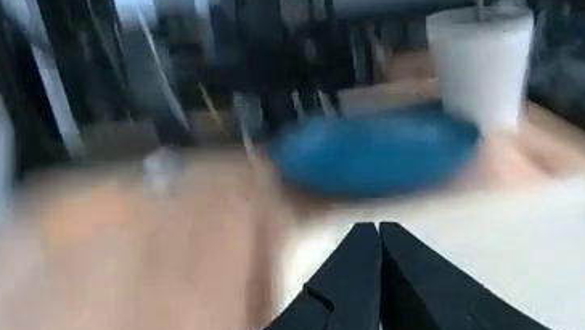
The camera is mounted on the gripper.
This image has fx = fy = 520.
[request] What's the z-distance of point (503, 243) from the camera? (Unit: centimeters)
[reply] Approximately 42.5 cm
[request] Could you check if point (29, 290) is closer to the camera than 100 cm?
[reply] Yes
[request] What's the camera's distance to point (301, 173)? (Unit: centimeters)
[reply] Approximately 60.4 cm
[request] What's the camera depth reading for point (447, 90)? (Unit: centimeters)
[reply] Approximately 65.9 cm
